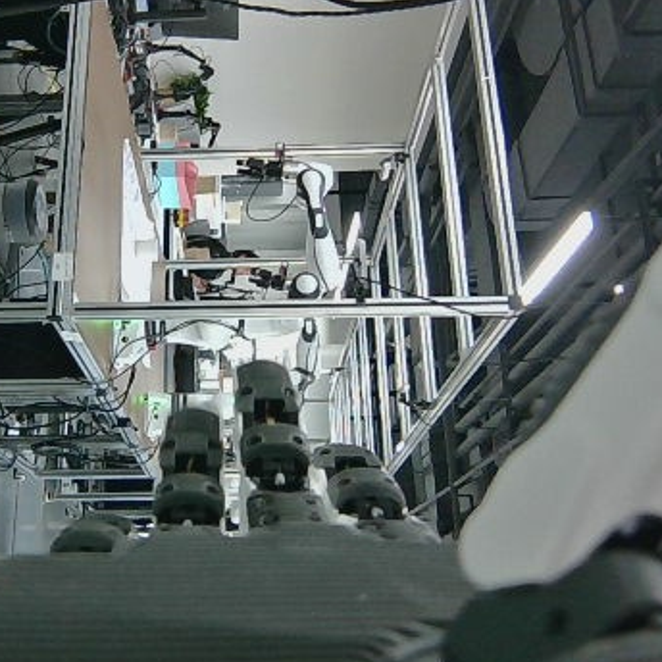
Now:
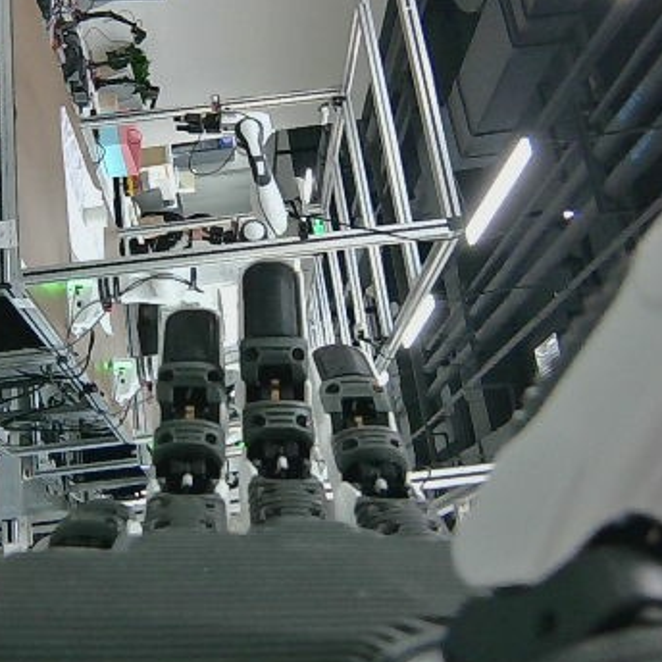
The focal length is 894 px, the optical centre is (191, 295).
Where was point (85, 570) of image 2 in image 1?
on the gripper
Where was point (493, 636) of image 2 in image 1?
on the gripper
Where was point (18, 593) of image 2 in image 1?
on the gripper
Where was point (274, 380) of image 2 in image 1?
moved
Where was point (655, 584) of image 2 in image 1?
on the gripper
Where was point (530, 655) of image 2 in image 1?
on the gripper
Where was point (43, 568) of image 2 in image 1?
on the gripper
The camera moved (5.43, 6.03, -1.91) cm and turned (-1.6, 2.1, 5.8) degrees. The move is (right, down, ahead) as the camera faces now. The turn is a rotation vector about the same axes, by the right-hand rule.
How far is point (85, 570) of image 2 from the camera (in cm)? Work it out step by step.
Same point in image 1: it moves with the camera, so can't triangulate
Depth by eye ≈ 13.7 cm
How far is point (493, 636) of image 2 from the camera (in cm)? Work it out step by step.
Same point in image 1: it moves with the camera, so can't triangulate
Depth by eye ≈ 10.9 cm
